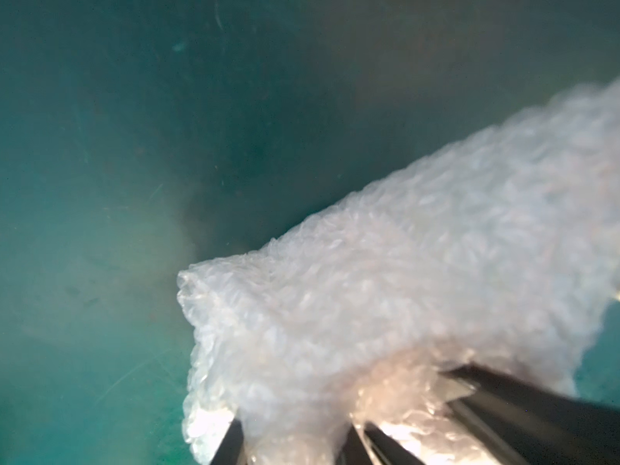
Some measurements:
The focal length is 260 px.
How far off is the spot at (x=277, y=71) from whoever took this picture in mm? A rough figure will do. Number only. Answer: 102
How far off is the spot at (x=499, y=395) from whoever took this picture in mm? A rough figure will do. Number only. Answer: 82
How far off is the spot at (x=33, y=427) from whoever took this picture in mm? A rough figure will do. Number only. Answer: 176
